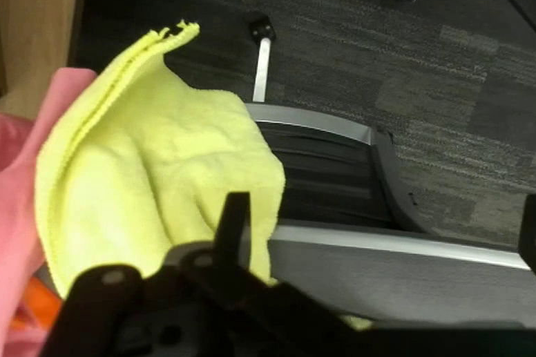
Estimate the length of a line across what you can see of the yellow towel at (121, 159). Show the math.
Physical size ~ 12.4 cm
Endpoints: (36, 166), (268, 148)
Apparent size = sqrt((268 - 36)**2 + (166 - 148)**2) = 233 px
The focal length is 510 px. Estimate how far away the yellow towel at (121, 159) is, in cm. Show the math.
Distance from the camera = focal length * physical size / apparent size = 510 * 12.4 / 233 = 27.1 cm
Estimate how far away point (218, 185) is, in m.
0.276
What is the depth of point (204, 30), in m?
1.276
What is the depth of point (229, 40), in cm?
128.5
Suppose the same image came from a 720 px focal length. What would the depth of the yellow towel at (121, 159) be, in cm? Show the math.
Distance from the camera = focal length * physical size / apparent size = 720 * 12.4 / 233 = 38.3 cm
